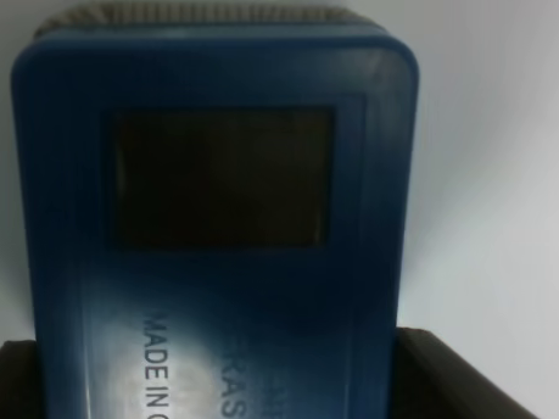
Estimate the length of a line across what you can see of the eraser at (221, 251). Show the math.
True span ≈ 5.0 cm
Opposite edges: (29, 251), (401, 251)
Apparent span = 401 - 29 = 372 px
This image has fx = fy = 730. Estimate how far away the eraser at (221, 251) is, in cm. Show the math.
Distance from the camera = focal length × true span / apparent span = 730 × 5.0 / 372 = 9.8 cm
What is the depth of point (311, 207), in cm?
9.8
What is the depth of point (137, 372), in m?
0.104
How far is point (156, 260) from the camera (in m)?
0.099
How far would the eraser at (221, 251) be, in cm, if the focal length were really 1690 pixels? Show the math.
Distance from the camera = focal length × true span / apparent span = 1690 × 5.0 / 372 = 22.7 cm
